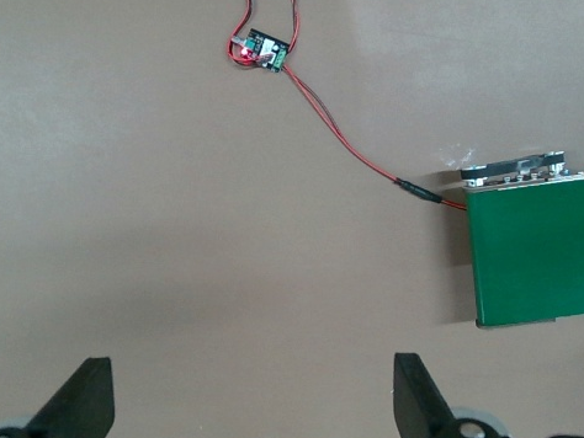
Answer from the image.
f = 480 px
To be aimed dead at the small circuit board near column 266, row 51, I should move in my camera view up.
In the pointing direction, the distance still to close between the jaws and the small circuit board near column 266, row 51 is 398 millimetres.
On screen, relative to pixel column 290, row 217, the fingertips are lower.
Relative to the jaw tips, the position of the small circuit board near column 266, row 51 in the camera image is higher.
